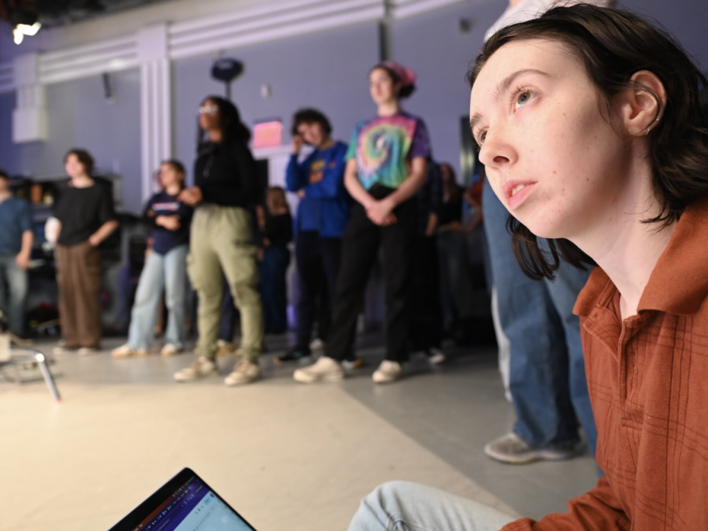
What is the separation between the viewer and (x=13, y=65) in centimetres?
749

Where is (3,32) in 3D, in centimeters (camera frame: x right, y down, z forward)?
(-464, -309, 743)

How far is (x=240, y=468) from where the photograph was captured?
1.57 meters

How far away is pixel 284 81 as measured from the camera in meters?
6.17

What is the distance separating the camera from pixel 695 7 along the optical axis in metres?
3.51

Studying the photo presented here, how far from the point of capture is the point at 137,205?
6.68 meters

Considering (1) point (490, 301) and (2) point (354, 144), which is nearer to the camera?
(2) point (354, 144)

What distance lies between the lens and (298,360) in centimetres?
340

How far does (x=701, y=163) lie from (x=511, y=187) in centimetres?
17

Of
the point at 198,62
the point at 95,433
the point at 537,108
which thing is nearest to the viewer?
the point at 537,108

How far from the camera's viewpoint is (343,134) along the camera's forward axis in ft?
19.0

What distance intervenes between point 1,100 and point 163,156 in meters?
2.87

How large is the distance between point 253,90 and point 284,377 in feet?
14.2

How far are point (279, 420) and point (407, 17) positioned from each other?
15.7 feet

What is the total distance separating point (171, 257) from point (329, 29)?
3.37 metres

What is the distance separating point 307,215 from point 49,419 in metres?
2.01

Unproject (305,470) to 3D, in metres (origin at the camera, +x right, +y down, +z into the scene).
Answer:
(-0.13, 0.56, 1.54)

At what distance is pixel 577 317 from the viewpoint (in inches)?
52.9

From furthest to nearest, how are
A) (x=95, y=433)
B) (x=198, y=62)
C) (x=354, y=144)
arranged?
(x=198, y=62), (x=354, y=144), (x=95, y=433)

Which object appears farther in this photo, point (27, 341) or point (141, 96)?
point (141, 96)

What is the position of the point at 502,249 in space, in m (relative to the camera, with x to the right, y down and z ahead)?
(0.42, -0.04, 1.60)

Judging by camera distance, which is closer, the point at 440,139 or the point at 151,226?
the point at 151,226

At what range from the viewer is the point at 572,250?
2.41ft
